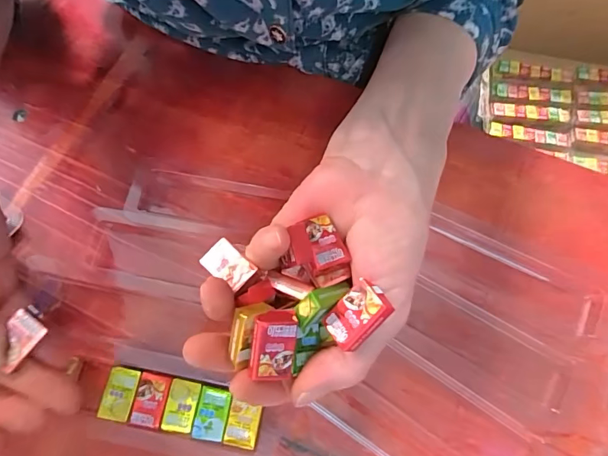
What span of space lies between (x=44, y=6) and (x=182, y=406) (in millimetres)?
330

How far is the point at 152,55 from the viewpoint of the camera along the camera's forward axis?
0.316m

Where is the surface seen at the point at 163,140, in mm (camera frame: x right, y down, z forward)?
(-97, -61, 287)

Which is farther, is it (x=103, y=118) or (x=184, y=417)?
(x=103, y=118)

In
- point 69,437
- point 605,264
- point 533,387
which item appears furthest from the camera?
point 605,264

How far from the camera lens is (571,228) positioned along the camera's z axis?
0.908 ft

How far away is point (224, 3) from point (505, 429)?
0.906 feet

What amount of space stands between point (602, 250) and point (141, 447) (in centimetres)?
29.3

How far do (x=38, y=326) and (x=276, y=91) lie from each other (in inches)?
8.41

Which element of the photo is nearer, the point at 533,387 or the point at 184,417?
the point at 184,417

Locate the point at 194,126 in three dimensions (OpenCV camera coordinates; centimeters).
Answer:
(-7.8, -7.2, 29.4)

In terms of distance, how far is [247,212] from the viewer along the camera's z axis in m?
0.267

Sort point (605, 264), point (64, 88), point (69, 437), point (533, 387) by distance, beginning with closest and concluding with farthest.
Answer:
point (69, 437)
point (533, 387)
point (605, 264)
point (64, 88)

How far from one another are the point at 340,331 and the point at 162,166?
0.176m

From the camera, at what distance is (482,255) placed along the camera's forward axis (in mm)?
265

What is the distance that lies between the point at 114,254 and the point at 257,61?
172 millimetres

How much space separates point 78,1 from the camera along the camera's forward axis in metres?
0.332

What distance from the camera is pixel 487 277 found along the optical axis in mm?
261

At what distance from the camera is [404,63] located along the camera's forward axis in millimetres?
231

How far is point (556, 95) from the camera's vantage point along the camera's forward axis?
72.5 centimetres

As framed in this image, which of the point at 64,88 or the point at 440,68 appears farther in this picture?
the point at 64,88

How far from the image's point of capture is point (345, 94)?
0.309 m

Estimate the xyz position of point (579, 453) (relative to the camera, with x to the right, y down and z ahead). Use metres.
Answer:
(0.143, 0.117, 0.227)
